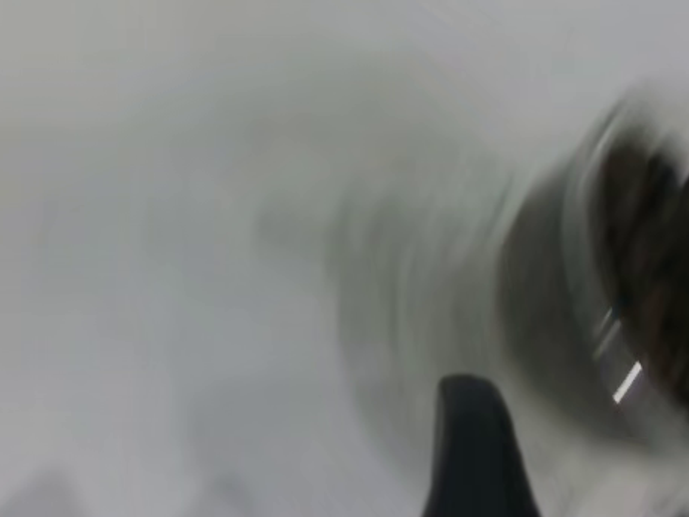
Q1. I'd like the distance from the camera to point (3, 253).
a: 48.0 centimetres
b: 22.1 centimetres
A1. b

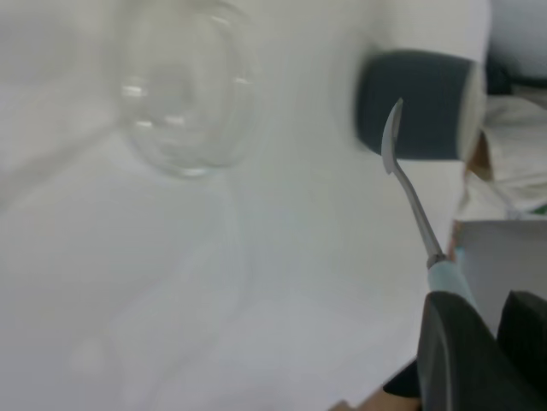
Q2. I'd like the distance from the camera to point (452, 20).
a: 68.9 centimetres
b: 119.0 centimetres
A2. a

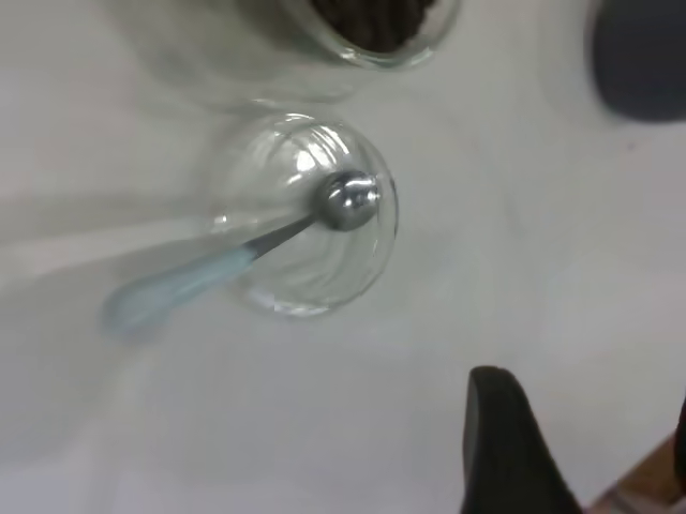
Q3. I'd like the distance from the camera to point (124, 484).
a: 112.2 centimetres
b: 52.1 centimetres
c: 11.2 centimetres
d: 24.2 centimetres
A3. d

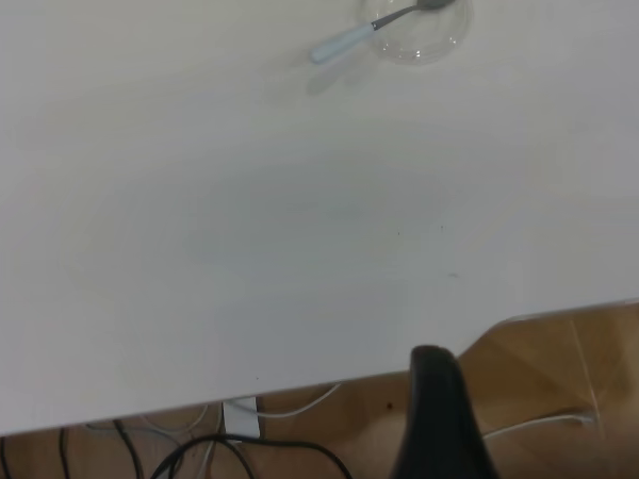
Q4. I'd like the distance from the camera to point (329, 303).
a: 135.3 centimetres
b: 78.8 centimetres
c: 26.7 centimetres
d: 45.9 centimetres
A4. d

